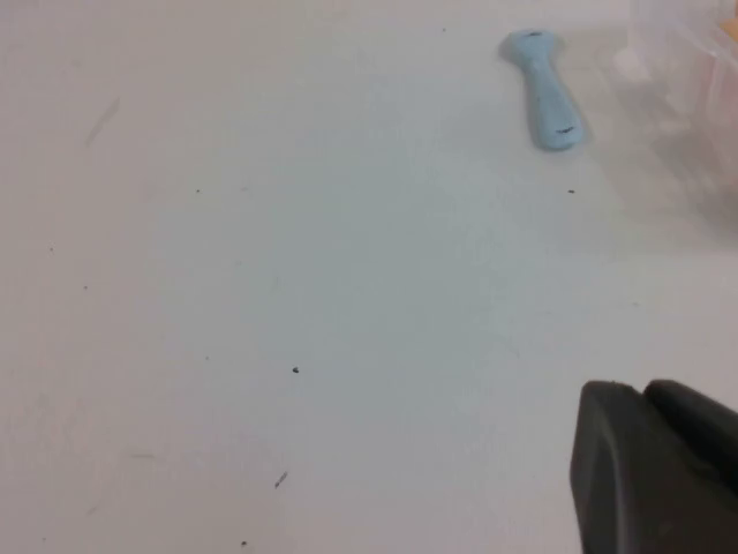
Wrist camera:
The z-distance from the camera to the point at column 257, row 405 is 0.29 m.
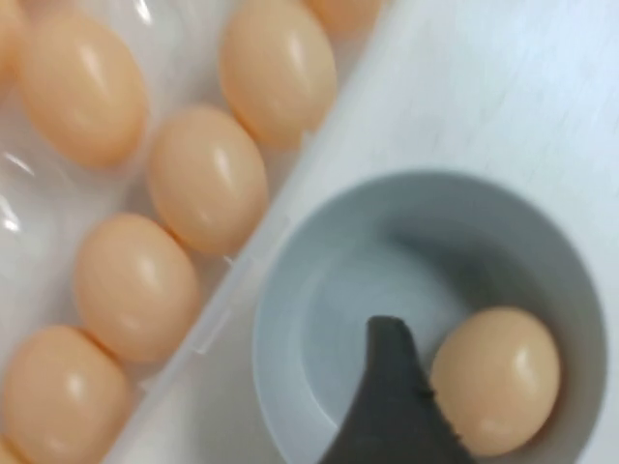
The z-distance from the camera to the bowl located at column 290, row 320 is 0.24 m.
